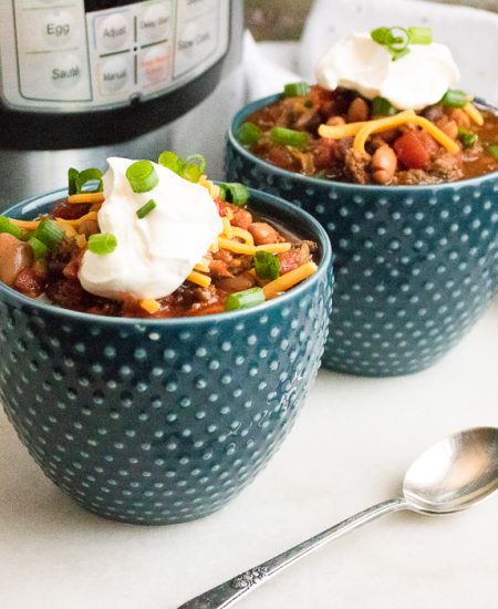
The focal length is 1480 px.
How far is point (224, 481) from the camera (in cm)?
50.3
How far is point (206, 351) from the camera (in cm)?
46.2
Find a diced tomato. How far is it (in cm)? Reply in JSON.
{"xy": [415, 150], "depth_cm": 56.8}
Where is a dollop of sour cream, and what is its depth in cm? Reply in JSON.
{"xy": [151, 235], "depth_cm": 47.2}
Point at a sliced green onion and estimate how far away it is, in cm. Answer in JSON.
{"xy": [245, 299], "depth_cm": 47.0}
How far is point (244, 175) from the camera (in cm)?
58.5
